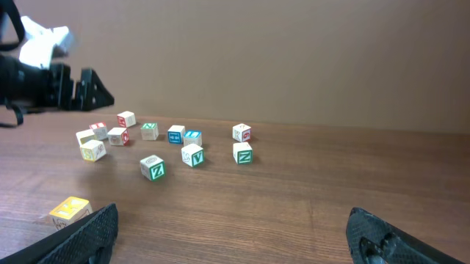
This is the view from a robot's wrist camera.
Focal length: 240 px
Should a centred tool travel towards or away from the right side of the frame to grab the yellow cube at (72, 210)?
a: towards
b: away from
b
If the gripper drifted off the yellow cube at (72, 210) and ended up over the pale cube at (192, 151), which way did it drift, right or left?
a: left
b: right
b
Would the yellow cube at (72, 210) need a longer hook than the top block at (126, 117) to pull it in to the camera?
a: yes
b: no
b
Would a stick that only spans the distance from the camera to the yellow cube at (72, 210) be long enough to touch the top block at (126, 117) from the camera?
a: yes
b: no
b
